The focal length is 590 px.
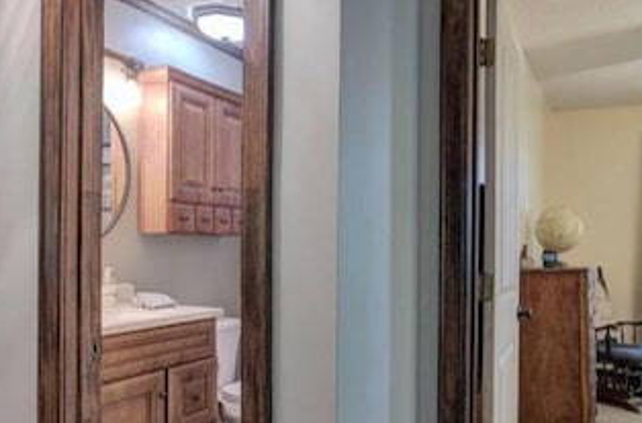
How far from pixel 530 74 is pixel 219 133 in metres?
2.18

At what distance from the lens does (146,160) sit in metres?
3.07

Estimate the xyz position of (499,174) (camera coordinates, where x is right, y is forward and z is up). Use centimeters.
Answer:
(58, 184, 12)

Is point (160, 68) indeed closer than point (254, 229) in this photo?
No

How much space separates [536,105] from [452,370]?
3.30 metres

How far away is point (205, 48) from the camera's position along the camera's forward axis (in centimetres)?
353

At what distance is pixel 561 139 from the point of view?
5.22 m

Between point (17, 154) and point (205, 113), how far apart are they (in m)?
1.54

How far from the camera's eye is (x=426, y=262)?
5.56 ft

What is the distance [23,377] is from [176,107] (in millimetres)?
1659

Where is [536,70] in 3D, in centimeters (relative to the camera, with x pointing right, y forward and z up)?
(152, 403, 98)

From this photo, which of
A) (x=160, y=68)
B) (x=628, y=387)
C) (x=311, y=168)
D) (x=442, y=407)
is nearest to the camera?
(x=311, y=168)

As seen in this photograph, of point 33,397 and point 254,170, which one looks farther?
point 33,397

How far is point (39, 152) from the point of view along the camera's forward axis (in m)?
1.77

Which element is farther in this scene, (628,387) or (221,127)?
(628,387)

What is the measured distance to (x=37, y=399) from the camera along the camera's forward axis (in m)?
1.73

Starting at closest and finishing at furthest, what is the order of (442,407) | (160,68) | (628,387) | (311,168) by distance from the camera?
(311,168), (442,407), (160,68), (628,387)

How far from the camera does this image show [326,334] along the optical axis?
1284 mm

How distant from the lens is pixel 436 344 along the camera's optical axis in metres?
1.66

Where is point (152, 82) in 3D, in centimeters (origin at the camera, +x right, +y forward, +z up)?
(-79, 306, 61)

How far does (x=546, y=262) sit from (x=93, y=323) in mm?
2549

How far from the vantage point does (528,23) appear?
3.15m

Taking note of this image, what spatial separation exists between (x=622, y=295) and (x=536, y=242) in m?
1.85
